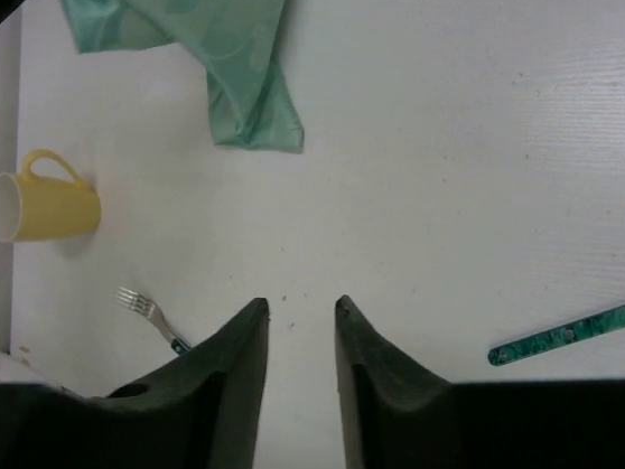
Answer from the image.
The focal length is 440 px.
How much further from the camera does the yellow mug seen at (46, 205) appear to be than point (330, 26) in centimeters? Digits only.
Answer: 12.1
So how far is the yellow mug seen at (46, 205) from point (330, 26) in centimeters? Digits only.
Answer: 37.2
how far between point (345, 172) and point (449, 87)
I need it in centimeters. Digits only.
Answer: 10.6
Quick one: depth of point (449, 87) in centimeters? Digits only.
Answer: 33.3
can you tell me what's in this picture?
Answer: a dark gripper is over a white surface with a yellow mug, a teal-green cloth, a fork and a long green strip-like object at the right edge.
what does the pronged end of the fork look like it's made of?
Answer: shiny metal
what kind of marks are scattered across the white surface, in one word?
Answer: specks
